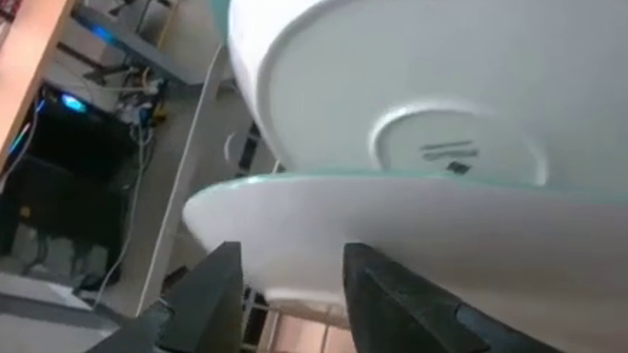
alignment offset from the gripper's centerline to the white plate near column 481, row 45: Right by 5.6cm, then up by 4.7cm
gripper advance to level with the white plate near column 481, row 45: 4.1cm
